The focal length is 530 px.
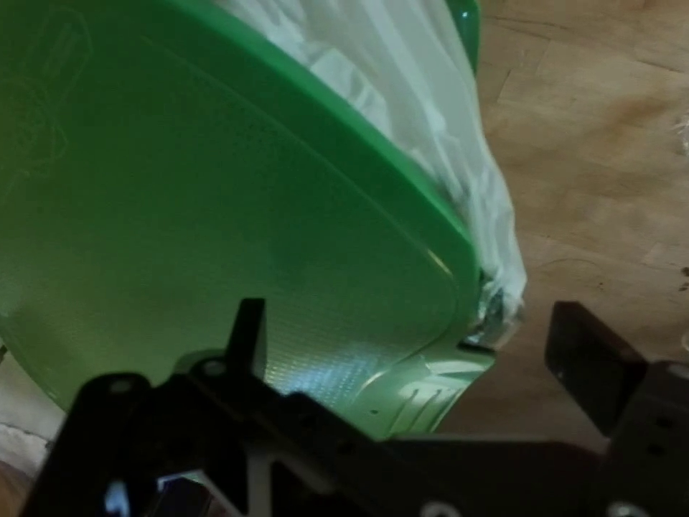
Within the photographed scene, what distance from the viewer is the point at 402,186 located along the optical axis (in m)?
0.138

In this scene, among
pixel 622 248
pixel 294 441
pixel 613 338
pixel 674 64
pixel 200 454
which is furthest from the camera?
pixel 622 248

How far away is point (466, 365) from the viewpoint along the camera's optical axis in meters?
0.175

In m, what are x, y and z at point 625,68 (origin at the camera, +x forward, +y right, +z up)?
(0.338, 0.171, 0.117)

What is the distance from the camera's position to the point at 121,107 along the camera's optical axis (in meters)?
0.142

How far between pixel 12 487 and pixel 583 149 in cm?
52.4

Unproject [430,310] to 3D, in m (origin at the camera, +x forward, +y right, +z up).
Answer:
(0.160, 0.026, -0.016)

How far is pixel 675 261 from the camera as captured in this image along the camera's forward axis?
0.427 m

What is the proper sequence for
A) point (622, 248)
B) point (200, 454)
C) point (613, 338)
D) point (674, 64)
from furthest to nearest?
point (622, 248), point (674, 64), point (613, 338), point (200, 454)

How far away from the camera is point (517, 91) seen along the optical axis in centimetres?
35.5

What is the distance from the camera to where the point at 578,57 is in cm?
33.7

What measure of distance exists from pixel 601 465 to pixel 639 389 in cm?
3.3

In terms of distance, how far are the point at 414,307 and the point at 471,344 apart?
25mm

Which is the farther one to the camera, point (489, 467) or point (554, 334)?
point (554, 334)

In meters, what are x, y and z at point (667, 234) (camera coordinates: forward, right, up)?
(0.412, 0.240, 0.018)

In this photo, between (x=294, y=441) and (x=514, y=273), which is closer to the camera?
(x=294, y=441)

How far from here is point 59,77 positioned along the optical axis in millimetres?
141

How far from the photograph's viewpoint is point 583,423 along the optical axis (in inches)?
22.83

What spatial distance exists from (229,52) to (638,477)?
118 mm

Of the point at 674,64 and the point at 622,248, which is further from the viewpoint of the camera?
the point at 622,248

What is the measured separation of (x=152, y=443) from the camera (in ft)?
0.353

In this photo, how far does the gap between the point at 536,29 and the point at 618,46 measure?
49 mm

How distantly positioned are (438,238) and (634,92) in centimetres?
27.3
